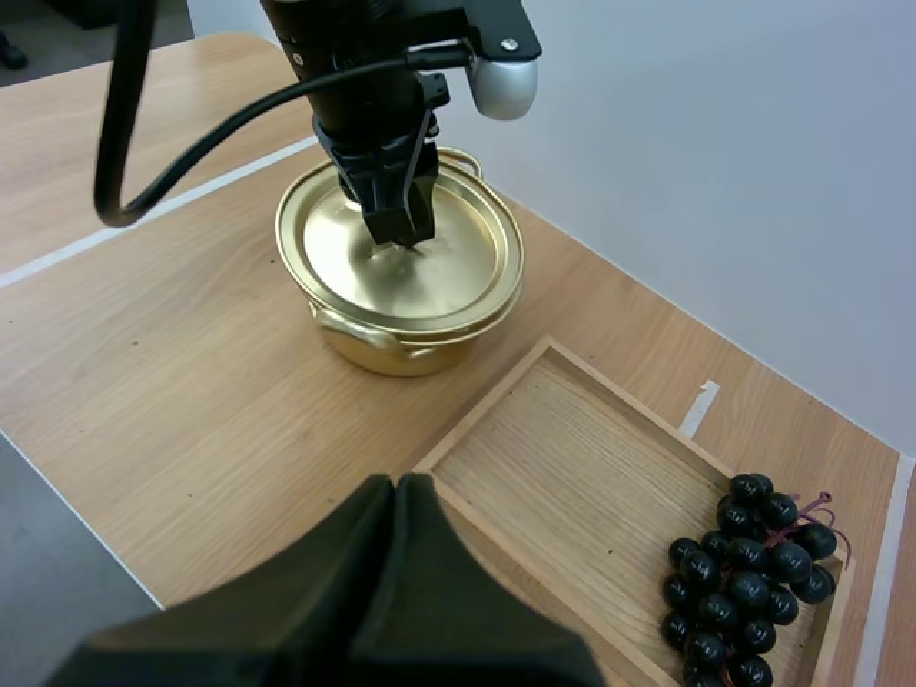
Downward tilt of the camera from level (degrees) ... 51 degrees
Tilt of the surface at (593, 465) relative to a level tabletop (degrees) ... 1 degree
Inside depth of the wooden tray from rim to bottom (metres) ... 0.015 meters
